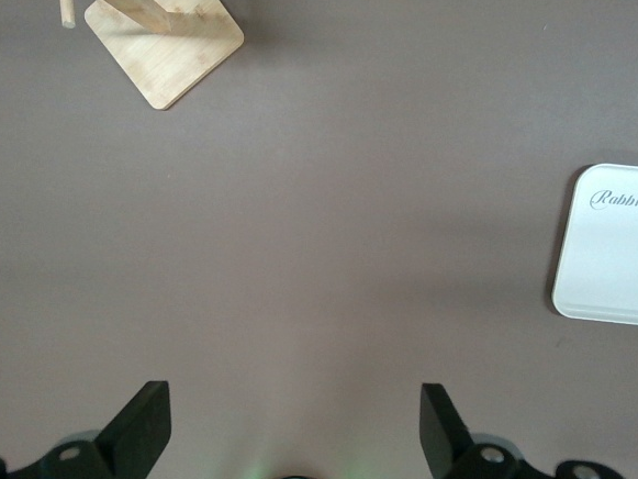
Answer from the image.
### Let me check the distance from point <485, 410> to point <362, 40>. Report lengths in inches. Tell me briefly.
It comes to 22.6 inches.

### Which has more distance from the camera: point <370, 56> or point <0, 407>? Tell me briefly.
Point <0, 407>, by depth.

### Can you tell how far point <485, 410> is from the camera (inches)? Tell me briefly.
Looks like 25.7 inches.

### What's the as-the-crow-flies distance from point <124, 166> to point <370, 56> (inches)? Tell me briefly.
The distance is about 15.0 inches.

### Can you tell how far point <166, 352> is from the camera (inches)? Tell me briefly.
I'd estimate 26.3 inches.

